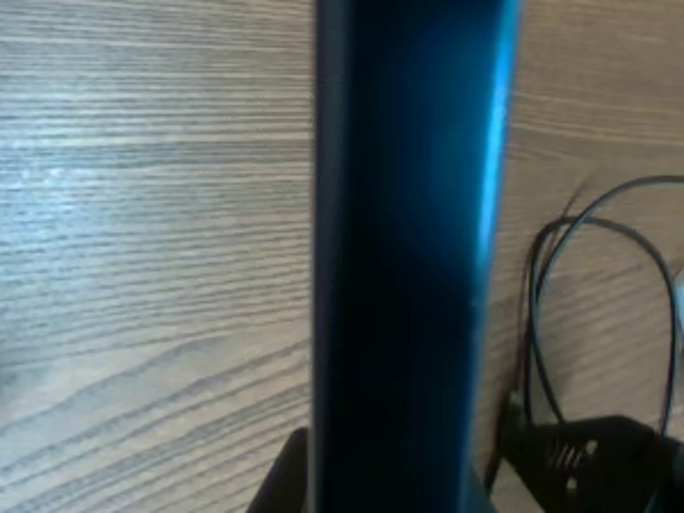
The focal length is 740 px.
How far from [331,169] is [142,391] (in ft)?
1.01

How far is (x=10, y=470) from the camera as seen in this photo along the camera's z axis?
305 mm

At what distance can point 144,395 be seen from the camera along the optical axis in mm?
336

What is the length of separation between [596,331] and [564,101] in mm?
164

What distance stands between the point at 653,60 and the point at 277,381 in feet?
1.30

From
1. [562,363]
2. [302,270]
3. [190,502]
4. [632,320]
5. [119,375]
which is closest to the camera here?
[119,375]

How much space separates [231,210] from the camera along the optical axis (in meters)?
0.36

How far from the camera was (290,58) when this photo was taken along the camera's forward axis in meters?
0.37

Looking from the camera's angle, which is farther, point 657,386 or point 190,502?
point 657,386

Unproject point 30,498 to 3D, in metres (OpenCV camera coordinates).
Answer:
(-0.127, 0.098, 0.310)

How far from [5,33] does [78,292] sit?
111 millimetres

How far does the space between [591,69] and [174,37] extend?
0.31 m

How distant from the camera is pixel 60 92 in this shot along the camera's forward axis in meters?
0.31

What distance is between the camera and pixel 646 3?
0.56 meters

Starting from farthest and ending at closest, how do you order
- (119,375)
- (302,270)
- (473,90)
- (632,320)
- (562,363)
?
1. (632,320)
2. (562,363)
3. (302,270)
4. (119,375)
5. (473,90)

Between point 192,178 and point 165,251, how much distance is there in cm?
3.6

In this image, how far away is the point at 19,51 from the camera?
0.30 m

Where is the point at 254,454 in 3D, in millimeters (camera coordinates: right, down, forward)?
(-43, 96, 370)

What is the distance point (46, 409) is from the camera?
31.2 cm

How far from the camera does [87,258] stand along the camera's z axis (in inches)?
12.56

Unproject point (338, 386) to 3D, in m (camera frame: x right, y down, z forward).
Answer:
(0.000, 0.009, 0.055)

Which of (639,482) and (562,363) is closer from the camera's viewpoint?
(639,482)

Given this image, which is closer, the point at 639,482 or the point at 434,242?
the point at 434,242
